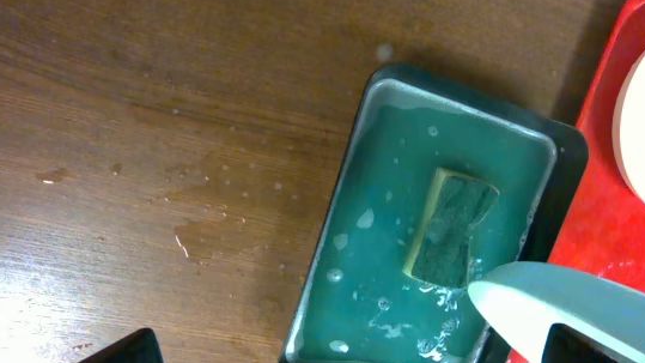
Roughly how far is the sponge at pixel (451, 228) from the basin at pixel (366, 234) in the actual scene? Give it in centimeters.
Roughly 7.1 cm.
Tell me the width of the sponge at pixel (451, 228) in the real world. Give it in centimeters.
Roughly 4.8 cm.
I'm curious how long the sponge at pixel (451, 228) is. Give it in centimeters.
Roughly 9.5 cm.
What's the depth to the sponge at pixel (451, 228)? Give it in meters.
Roughly 0.326 m.
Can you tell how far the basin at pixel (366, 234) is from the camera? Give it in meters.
Roughly 0.331 m.
